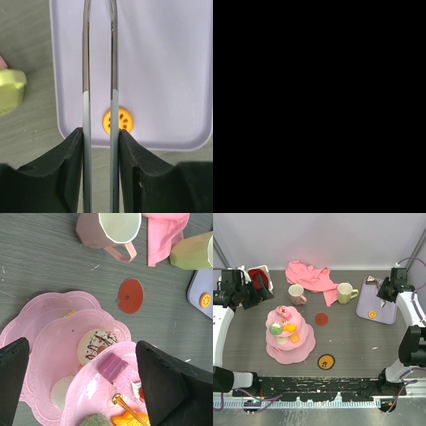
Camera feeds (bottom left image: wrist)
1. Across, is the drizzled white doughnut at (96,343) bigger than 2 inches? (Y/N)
N.
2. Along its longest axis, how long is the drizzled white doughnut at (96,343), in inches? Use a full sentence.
Physically, the drizzled white doughnut at (96,343) is about 2.5 inches in length.
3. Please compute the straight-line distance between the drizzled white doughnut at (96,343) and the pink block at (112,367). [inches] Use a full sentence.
The real-world distance between the drizzled white doughnut at (96,343) and the pink block at (112,367) is approximately 3.9 inches.
